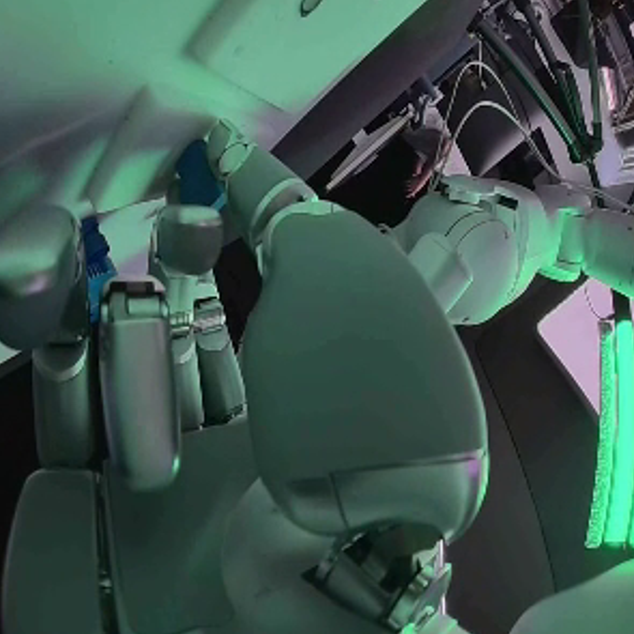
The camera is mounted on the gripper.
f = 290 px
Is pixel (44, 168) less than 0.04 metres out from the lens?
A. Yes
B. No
B

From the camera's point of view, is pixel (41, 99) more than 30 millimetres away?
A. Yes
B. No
A

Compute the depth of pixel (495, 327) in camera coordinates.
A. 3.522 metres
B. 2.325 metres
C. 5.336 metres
B

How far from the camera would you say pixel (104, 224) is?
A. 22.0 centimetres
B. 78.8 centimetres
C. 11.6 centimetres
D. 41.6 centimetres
C

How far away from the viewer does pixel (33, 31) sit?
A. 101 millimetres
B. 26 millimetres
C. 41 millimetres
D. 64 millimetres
B

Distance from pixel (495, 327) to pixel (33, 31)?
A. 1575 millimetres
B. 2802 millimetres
B

